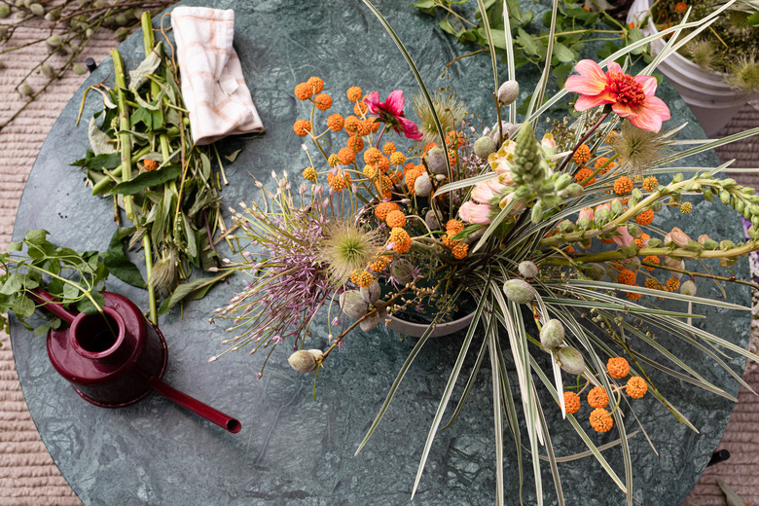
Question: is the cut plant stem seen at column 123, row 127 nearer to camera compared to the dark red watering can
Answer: no

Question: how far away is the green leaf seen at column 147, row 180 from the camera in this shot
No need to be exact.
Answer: approx. 0.84 m

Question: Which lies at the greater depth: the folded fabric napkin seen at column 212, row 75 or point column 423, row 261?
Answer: the folded fabric napkin seen at column 212, row 75

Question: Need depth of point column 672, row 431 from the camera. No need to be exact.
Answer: approx. 0.76 m

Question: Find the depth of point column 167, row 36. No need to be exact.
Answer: approx. 0.91 m

